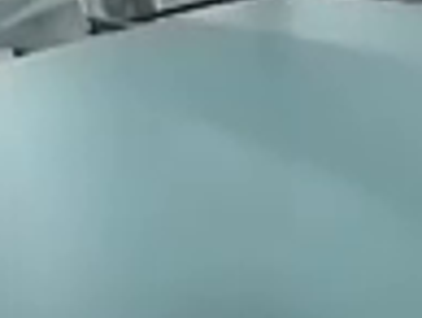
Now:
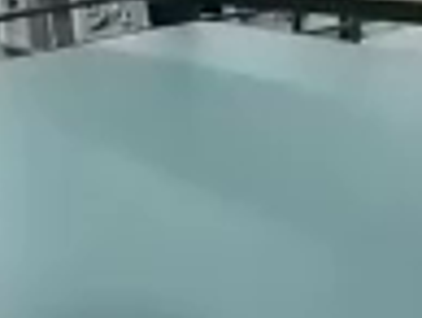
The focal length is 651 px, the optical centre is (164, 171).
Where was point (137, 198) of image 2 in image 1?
[239, 185]
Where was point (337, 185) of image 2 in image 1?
out of view
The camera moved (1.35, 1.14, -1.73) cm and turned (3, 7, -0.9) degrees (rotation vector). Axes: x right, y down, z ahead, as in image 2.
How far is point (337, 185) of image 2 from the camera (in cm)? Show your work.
In image 1: out of view, so can't triangulate
Estimated depth ≈ 37.5 cm
